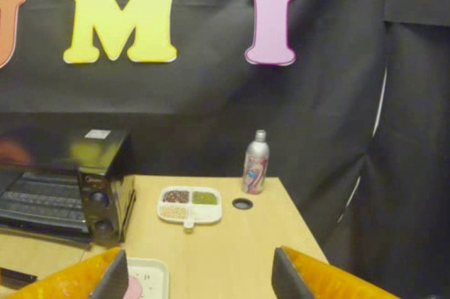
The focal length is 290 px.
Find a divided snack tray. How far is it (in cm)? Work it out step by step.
Location: (186, 205)
Edge pixels: (157, 207), (221, 207)
Span in the image = 221 - 157 = 64 px
Physical span: about 15.5 cm
Distance = focal length * physical span / span in the image = 290 * 15.5 / 64 = 70.2 cm
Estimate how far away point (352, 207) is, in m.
1.053
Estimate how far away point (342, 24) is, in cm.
84.5
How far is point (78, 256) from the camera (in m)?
0.499
